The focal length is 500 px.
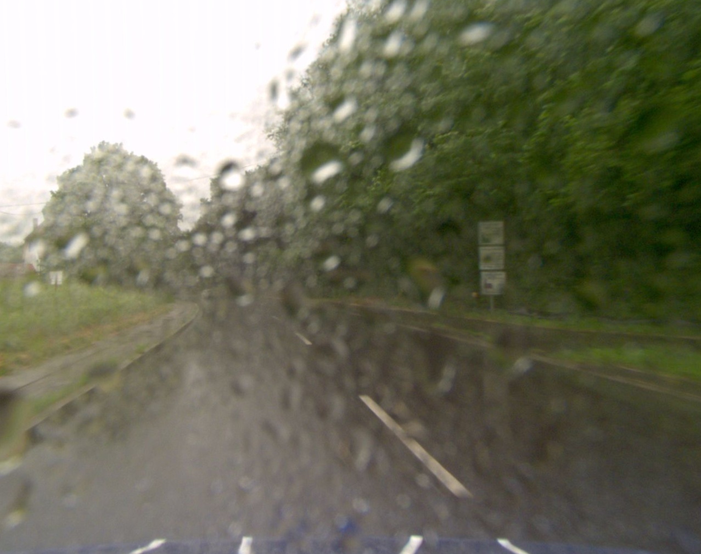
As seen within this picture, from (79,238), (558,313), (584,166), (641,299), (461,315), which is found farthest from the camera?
(79,238)

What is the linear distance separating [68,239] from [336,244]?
34.0 m

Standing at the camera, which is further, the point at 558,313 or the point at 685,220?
the point at 558,313

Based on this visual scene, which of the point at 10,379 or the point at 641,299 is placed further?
the point at 641,299

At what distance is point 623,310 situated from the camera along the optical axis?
1444 cm

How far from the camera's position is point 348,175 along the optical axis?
2169 centimetres

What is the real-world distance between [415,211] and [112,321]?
1148 cm

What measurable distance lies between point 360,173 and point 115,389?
17.0m

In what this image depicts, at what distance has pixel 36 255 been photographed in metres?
53.3

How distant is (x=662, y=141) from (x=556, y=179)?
480cm

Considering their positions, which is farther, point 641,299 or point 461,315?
point 461,315

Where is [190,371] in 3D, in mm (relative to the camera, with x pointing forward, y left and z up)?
(8978, 3092, -1790)

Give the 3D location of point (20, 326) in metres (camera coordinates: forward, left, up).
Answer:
(10.21, 7.66, -1.13)

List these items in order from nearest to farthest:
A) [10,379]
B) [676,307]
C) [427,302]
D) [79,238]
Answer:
[10,379]
[676,307]
[427,302]
[79,238]

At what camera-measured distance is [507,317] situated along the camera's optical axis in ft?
53.5

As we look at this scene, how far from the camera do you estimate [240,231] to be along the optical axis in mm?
58858

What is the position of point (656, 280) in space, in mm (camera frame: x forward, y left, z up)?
(13872, -7052, -113)

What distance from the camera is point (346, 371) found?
9219 millimetres

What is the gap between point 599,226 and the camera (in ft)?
47.3

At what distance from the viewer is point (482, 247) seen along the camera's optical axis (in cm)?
1712

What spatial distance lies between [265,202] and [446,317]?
3950 centimetres

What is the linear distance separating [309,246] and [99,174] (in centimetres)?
2609

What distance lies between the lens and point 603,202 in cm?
1210
